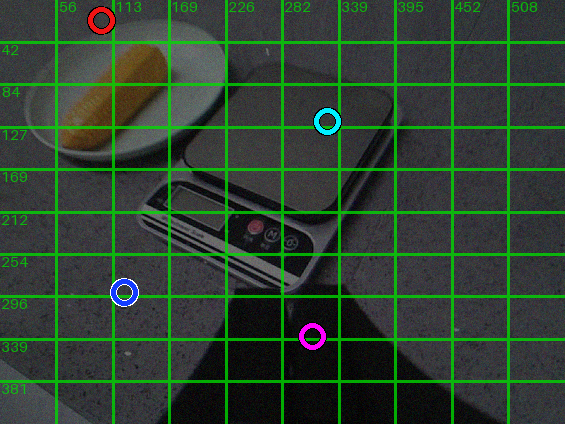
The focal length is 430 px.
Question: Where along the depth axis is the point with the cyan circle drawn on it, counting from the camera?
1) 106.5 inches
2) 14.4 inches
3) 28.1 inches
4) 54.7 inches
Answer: 2) 14.4 inches

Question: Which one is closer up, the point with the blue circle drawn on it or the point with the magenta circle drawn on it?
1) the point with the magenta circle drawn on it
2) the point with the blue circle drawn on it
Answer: 1) the point with the magenta circle drawn on it

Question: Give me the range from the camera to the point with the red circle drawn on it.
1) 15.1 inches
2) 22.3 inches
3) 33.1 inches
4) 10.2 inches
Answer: 2) 22.3 inches

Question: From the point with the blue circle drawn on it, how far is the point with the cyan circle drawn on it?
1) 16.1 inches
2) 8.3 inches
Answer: 2) 8.3 inches

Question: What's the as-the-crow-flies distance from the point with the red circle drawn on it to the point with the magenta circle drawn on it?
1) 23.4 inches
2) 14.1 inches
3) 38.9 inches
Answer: 1) 23.4 inches

